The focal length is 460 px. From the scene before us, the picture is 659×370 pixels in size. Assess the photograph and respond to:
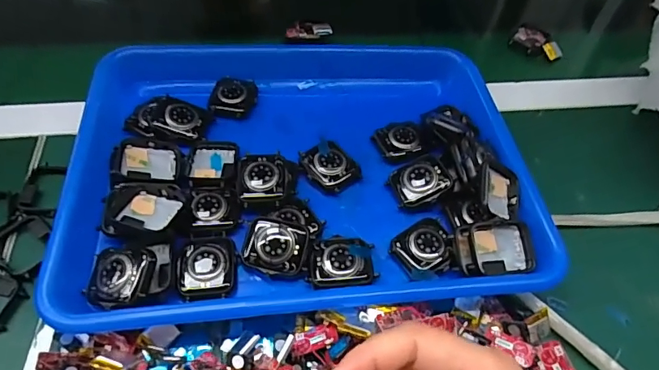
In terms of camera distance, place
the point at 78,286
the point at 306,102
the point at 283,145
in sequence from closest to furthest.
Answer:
the point at 78,286
the point at 283,145
the point at 306,102

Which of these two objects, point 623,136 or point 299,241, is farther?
point 623,136

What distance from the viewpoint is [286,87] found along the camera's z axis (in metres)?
0.416

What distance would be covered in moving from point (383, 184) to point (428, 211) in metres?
0.039

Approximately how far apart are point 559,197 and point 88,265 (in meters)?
0.361

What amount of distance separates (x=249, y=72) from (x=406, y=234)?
21.1cm

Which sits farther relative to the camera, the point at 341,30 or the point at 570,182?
the point at 341,30

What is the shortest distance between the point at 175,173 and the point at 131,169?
0.097ft

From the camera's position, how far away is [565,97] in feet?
1.500

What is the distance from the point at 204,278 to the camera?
0.290m

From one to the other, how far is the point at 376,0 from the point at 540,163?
210.2 cm

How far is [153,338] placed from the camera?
10.93 inches

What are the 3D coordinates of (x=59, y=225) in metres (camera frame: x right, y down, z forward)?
(-0.170, 0.026, 0.290)

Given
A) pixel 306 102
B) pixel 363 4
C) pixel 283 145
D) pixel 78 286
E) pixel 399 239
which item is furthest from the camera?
pixel 363 4

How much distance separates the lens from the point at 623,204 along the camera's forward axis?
376mm

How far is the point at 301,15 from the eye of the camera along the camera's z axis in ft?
7.508

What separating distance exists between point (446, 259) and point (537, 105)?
23.6 cm

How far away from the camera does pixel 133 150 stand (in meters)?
0.336

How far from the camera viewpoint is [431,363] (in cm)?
18.0

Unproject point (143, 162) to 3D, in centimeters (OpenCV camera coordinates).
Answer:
(-13.5, -1.6, 33.4)

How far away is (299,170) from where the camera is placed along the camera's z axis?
1.158 ft

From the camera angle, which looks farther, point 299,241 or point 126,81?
point 126,81

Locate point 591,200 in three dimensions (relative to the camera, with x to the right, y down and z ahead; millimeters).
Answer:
(218, 12, 383)
